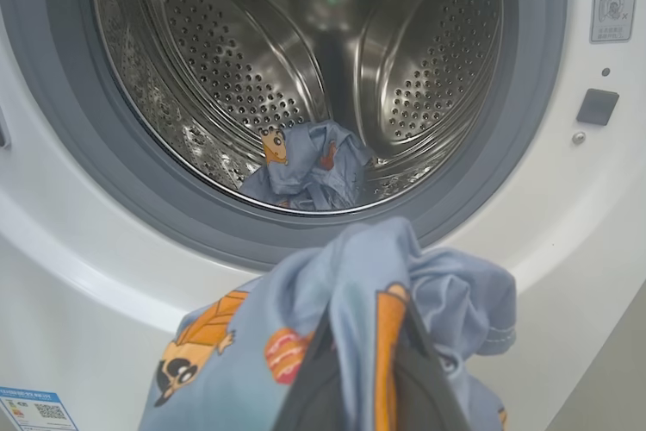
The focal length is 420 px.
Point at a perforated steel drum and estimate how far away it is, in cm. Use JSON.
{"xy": [284, 21], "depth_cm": 54.3}
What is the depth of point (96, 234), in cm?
30.8
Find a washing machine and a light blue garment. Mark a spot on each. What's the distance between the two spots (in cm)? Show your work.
Washing machine: pixel (82, 56), depth ≈ 27.3 cm
Light blue garment: pixel (307, 178), depth ≈ 45.5 cm
Difference across the image ≈ 13.6 cm
Depth difference = 45.5 - 27.3 = 18.2 cm
Total distance = sqrt(difference across the image^2 + depth difference^2) = sqrt(13.6^2 + 18.2^2) = 22.7 cm
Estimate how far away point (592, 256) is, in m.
0.32
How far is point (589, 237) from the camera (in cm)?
31.3
